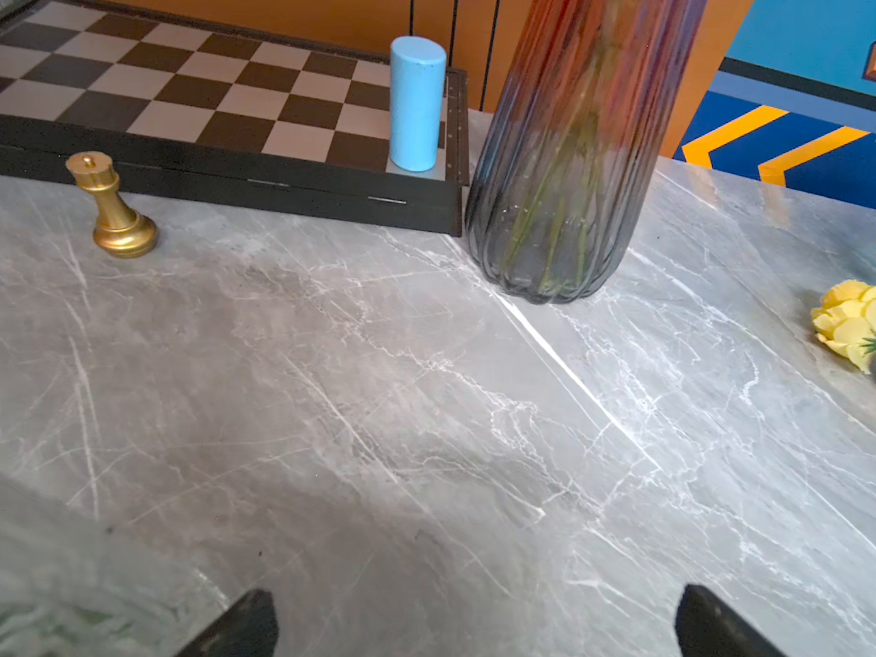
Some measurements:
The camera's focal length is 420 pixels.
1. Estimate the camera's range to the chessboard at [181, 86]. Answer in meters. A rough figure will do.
0.27 meters or so.
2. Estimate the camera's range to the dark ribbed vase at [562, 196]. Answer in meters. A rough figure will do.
0.22 meters or so.
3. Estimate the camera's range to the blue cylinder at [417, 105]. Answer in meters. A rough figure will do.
0.24 meters or so.
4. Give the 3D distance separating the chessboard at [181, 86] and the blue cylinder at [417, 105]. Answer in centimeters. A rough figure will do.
The distance is about 16 centimeters.
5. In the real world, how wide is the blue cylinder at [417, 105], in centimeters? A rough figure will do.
3 centimeters
